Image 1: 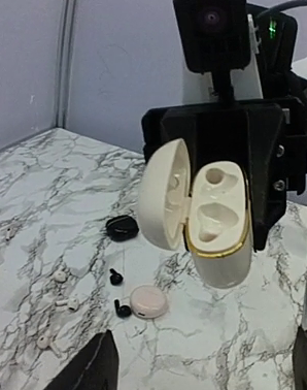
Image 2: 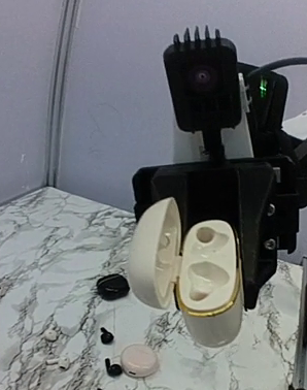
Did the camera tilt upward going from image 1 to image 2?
Yes.
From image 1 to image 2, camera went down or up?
Up.
